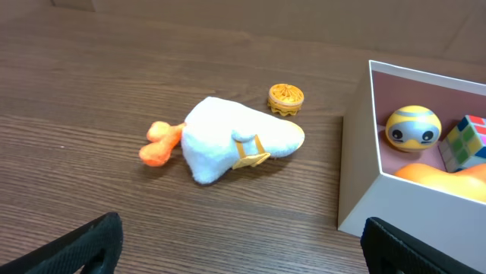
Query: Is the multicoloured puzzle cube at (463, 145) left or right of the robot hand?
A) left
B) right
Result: B) right
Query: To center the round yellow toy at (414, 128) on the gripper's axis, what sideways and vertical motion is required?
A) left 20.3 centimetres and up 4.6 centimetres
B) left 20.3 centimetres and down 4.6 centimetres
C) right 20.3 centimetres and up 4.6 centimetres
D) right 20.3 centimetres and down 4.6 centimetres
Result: D) right 20.3 centimetres and down 4.6 centimetres
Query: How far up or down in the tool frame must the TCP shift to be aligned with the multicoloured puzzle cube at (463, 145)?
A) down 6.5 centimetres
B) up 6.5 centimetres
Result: A) down 6.5 centimetres
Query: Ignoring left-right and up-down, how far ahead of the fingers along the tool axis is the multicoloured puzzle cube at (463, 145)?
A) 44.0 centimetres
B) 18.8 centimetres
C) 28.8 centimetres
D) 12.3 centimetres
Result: B) 18.8 centimetres
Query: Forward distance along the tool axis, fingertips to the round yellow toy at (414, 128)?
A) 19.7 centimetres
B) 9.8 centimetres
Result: A) 19.7 centimetres
